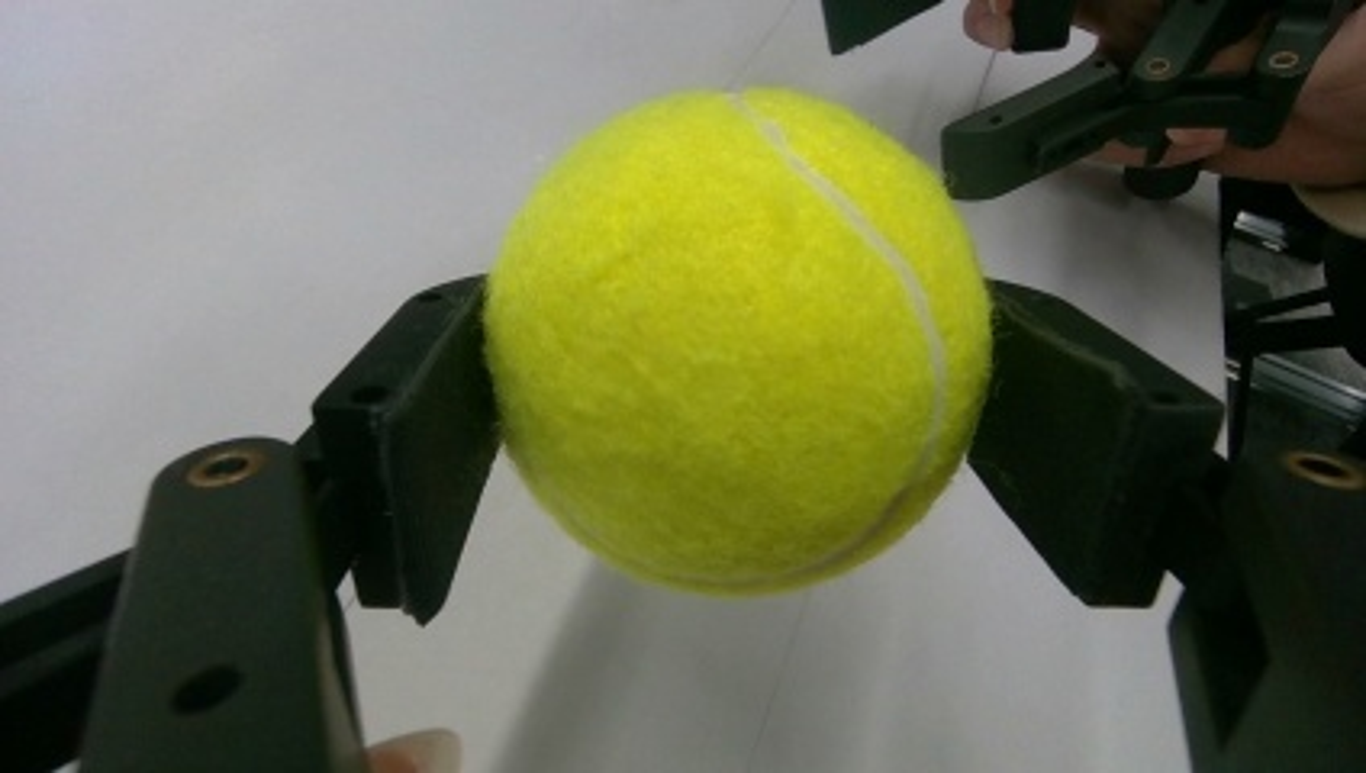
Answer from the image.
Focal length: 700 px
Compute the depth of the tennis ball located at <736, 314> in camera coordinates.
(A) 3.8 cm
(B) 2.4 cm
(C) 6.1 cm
C
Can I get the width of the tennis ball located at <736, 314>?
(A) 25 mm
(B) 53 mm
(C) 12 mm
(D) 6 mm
B
